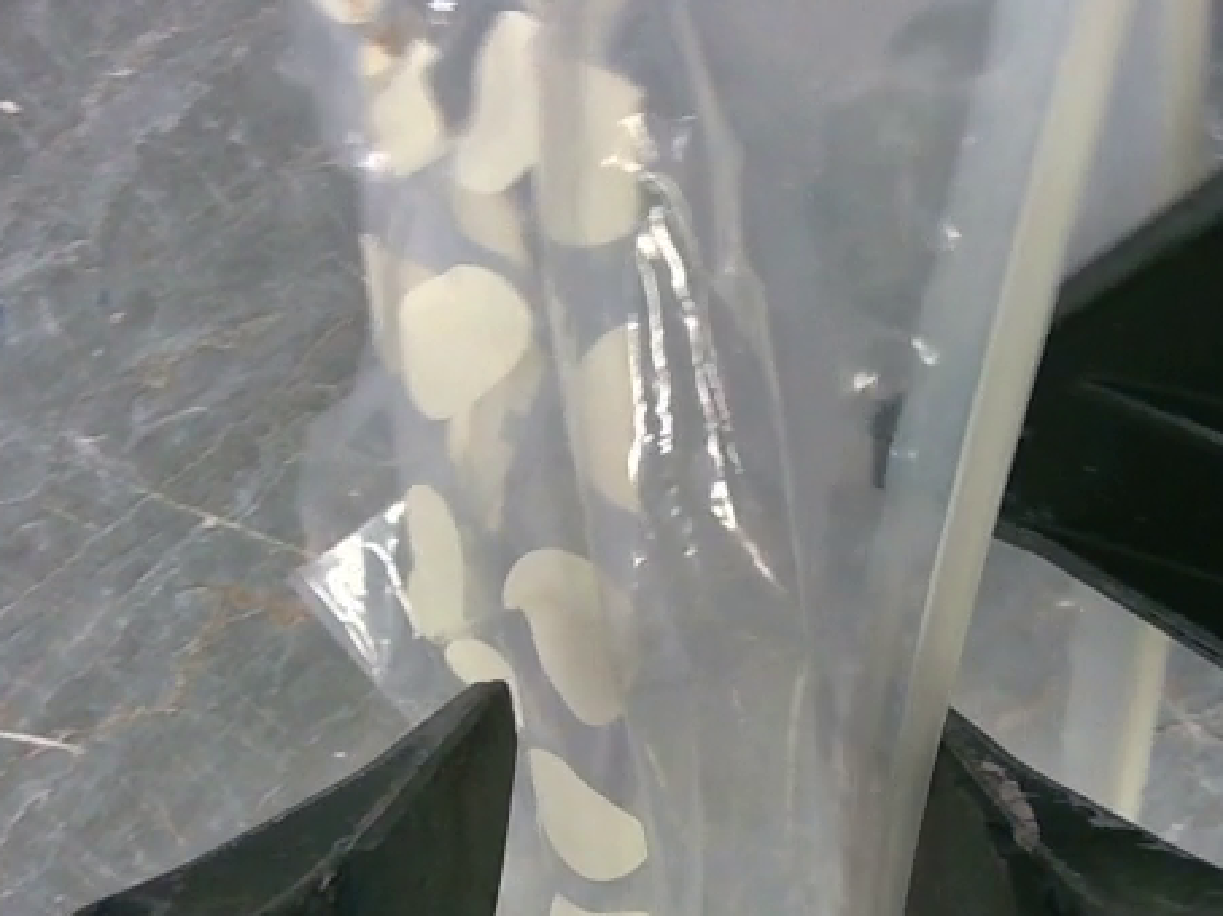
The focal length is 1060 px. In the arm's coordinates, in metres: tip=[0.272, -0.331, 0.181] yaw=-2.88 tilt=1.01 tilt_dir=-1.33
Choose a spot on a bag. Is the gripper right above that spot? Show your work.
Bag: pixel (612, 410)
Where the gripper would land: (681, 704)
Error right in the image ≈ -0.020 m
Error up in the image ≈ 0.086 m
Image right, in the arm's axes = (cos(yaw), sin(yaw)) = (cos(-2.88), sin(-2.88)) = (-0.966, -0.259)
Image up, in the arm's axes = (-sin(yaw), cos(yaw)) = (0.259, -0.966)
Move = error right · image right + error up · image up = -0.020 · (-0.966, -0.259) + 0.086 · (0.259, -0.966) = (0.042, -0.078) m
Target = tip + move = (0.272, -0.331) + (0.042, -0.078) = (0.314, -0.409) m
Length of the move = √(0.042² + (-0.078)²) = 0.089 m
Lined up (within 0.02 m)? 0.089 ≥ 0.02, so no
